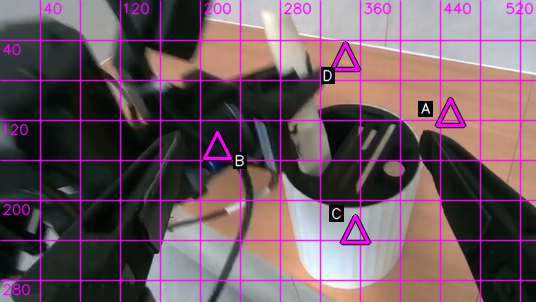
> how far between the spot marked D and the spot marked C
0.574 meters
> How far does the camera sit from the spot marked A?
0.589 meters
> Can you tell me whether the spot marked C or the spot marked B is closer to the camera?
the spot marked B
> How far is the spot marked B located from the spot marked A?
0.522 meters
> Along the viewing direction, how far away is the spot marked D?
0.796 meters
